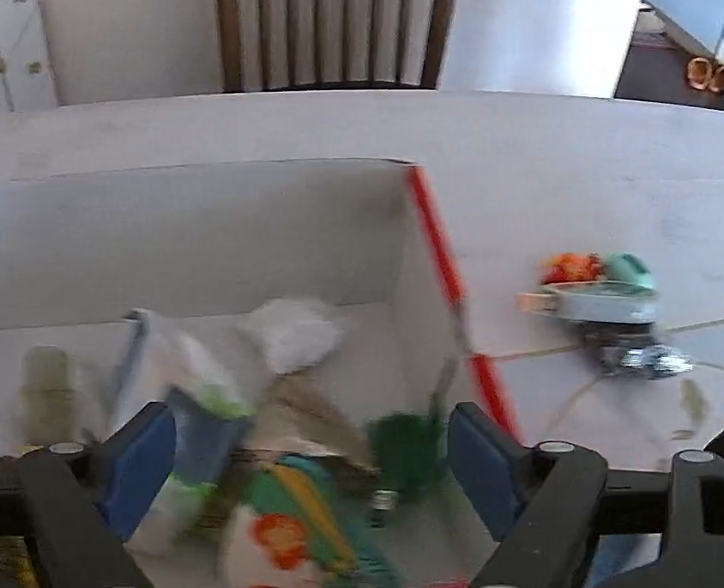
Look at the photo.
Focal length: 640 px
In this image, the depth of the white wad @ (294, 334) is roughly 13.9 in.
Depth-wise, of the table @ (577, 145) and the red-and-white box @ (165, 248), the nearer is the red-and-white box.
In this image, the depth of pixel (390, 518) is roughly 12.1 in.
